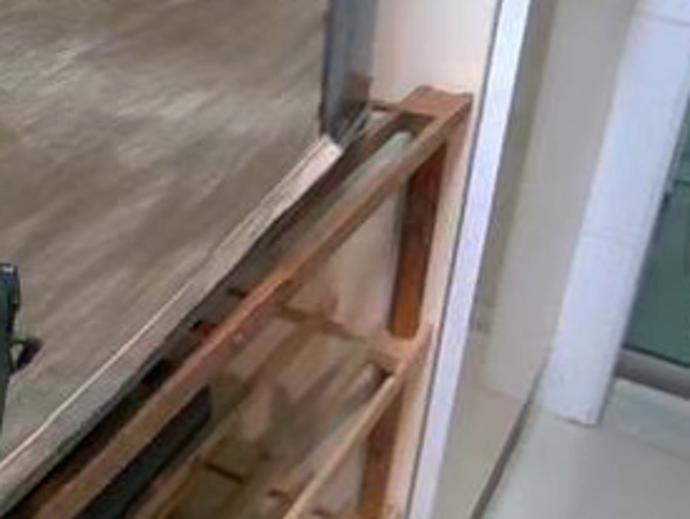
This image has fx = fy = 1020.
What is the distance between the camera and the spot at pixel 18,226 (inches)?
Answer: 10.9 inches
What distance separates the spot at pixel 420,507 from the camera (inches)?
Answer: 32.7 inches
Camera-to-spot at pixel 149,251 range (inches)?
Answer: 13.8 inches
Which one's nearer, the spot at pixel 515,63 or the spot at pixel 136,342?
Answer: The spot at pixel 136,342
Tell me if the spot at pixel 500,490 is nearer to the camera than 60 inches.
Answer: Yes
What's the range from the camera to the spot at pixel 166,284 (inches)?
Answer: 14.6 inches
